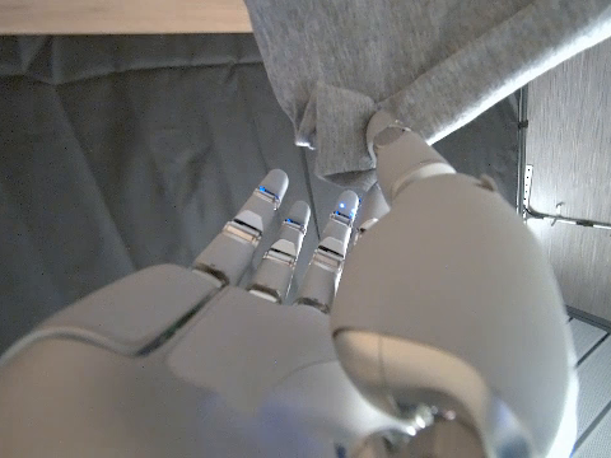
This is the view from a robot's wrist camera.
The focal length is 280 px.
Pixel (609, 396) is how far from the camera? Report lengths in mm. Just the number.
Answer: 1221
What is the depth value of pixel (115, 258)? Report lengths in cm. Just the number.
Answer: 55.8
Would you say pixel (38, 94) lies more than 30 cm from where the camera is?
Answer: yes
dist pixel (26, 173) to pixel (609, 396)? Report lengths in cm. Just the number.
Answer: 222.6
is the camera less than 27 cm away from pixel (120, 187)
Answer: no
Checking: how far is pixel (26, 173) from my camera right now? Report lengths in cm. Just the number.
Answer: 49.6
